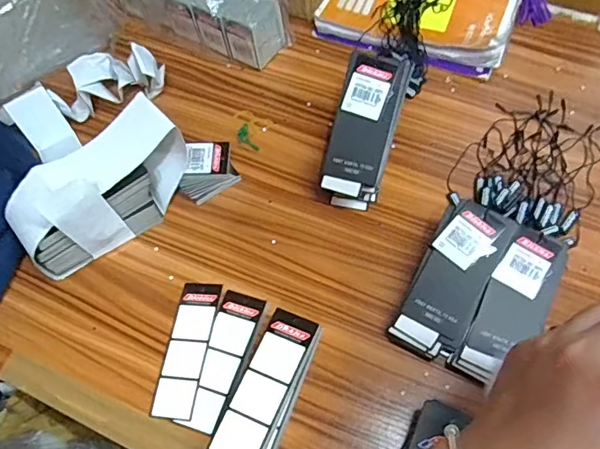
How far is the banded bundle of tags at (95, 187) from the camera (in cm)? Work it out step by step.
Edges: (22, 247), (181, 134)
Physical size ≈ 16.7 cm
Size in the image = √((181 - 22)² + (247 - 134)²) = 195 px
Focal length ≈ 480 px
Depth = focal length · physical size / size in the image = 480 · 16.7 / 195 = 41.1 cm
